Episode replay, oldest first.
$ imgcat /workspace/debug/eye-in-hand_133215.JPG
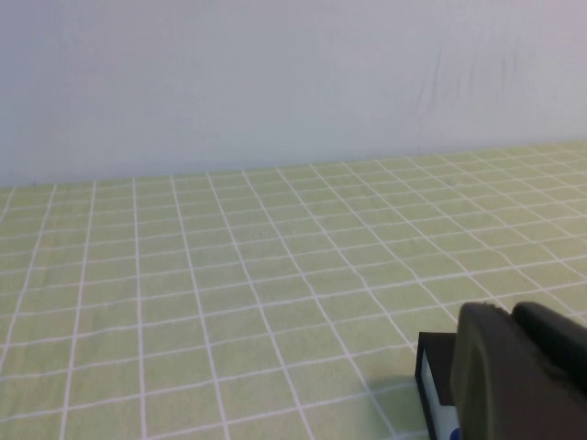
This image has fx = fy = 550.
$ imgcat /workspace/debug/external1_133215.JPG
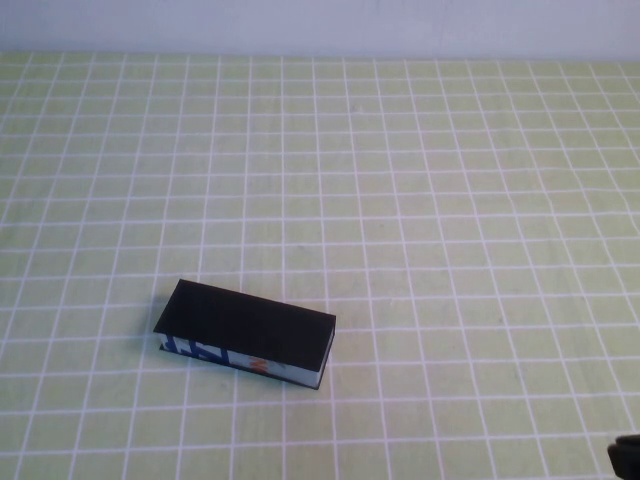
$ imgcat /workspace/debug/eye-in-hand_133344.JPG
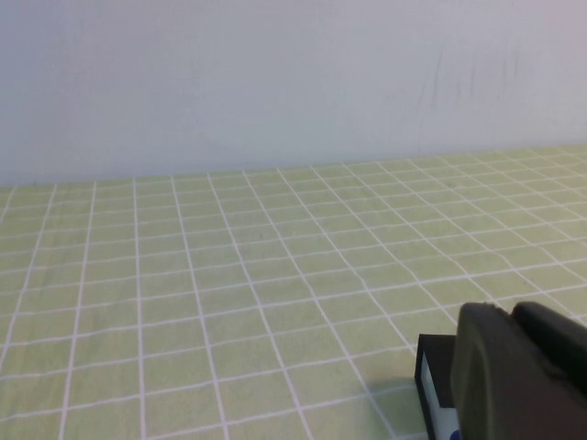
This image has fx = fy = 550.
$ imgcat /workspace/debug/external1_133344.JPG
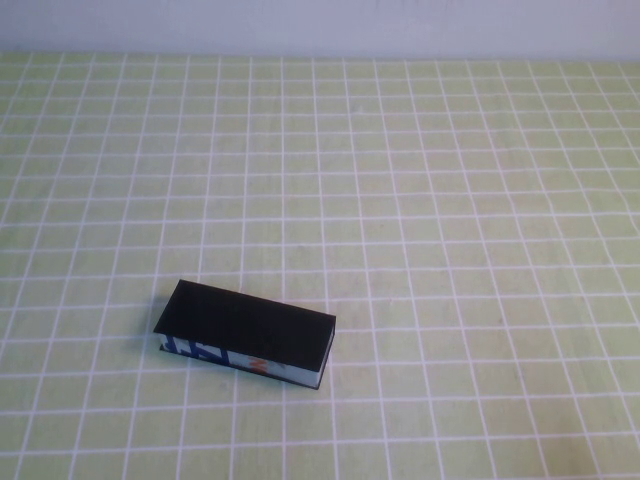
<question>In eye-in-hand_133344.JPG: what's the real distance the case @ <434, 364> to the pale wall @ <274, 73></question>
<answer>roughly 0.478 metres</answer>
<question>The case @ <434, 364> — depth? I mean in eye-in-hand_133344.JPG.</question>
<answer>roughly 0.330 metres</answer>
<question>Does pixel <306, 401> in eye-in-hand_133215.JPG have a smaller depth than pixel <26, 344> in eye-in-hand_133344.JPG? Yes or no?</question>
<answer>yes</answer>
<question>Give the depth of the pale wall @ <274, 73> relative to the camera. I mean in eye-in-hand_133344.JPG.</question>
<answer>roughly 0.706 metres</answer>
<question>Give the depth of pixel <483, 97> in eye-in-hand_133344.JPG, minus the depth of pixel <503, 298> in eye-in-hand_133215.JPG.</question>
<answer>0.339 metres</answer>
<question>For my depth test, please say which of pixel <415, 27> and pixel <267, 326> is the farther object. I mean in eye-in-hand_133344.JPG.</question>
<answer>pixel <415, 27></answer>
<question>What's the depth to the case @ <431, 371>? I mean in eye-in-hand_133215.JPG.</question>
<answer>roughly 0.324 metres</answer>
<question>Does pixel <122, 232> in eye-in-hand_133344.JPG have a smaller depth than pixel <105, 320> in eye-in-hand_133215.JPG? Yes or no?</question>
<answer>no</answer>
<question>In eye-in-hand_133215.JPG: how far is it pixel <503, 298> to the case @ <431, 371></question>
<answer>roughly 0.174 metres</answer>
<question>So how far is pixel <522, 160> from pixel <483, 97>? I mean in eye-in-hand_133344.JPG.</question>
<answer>roughly 0.107 metres</answer>
